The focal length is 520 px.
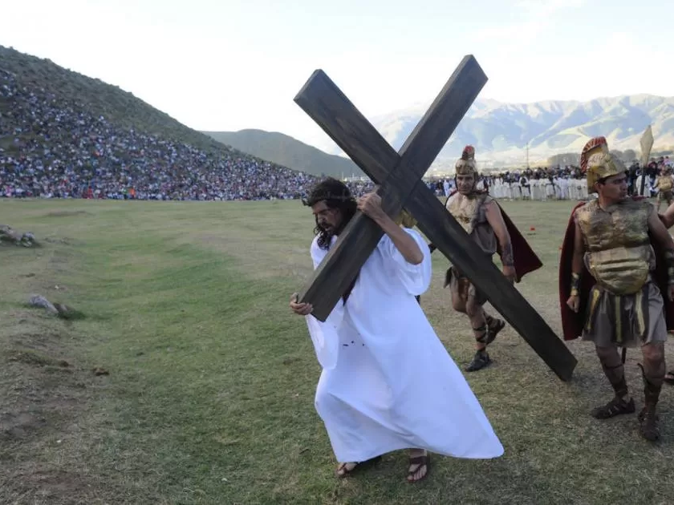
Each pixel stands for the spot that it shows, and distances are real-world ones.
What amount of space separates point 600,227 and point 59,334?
18.1 ft

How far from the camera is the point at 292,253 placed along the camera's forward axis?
37.4ft

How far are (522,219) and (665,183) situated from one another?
5.11m

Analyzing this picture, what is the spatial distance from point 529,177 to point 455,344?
24.6 m

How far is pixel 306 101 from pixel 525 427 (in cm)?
257

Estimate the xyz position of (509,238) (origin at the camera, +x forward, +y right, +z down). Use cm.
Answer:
(465, 155, -13)

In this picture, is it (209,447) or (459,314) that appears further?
(459,314)

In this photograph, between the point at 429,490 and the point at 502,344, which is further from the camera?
the point at 502,344

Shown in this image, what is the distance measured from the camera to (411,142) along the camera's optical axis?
275 cm

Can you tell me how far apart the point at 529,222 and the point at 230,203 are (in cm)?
1990

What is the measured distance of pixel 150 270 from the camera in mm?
10602

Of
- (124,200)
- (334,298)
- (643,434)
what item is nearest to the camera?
(334,298)

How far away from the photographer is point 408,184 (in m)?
2.75

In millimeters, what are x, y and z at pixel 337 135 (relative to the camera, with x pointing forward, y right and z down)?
(2510, 2, -562)

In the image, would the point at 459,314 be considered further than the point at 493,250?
Yes

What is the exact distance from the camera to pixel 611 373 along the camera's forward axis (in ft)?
11.5

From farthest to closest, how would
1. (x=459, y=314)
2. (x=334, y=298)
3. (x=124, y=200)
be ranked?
(x=124, y=200)
(x=459, y=314)
(x=334, y=298)

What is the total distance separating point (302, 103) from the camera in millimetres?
2441

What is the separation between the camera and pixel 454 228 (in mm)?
3053

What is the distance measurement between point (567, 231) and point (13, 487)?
152 inches

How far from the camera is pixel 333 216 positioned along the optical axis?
2.87 metres

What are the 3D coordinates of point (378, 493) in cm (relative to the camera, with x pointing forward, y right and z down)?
(289, 23, 134)

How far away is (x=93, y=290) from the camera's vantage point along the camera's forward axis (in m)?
8.83
